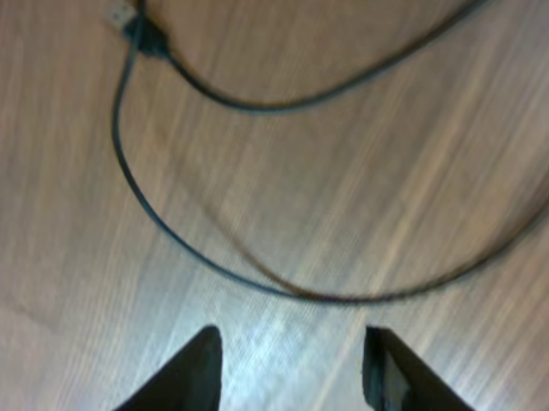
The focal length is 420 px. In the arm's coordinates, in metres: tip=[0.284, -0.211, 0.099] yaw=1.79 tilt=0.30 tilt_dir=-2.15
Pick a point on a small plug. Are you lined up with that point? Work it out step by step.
Small plug: pixel (121, 14)
Going straight down, the gripper lands at: (349, 218)
Gap right in the picture ~ -0.118 m
Gap up in the picture ~ 0.098 m
Picture right, in the arm's axes = (cos(yaw), sin(yaw)) = (cos(1.79), sin(1.79)) = (-0.217, 0.976)
Picture up, in the arm's axes = (-sin(yaw), cos(yaw)) = (-0.976, -0.217)
Move = gap right * picture right + gap up * picture up = -0.118 * (-0.217, 0.976) + 0.098 * (-0.976, -0.217) = (-0.070, -0.136) m
Target = tip + move = (0.284, -0.211) + (-0.070, -0.136) = (0.214, -0.347) m
Distance to move = sqrt((-0.070)**2 + (-0.136)**2) = 0.153 m
Lined up (within 0.02 m)? 0.153 >= 0.02, so no
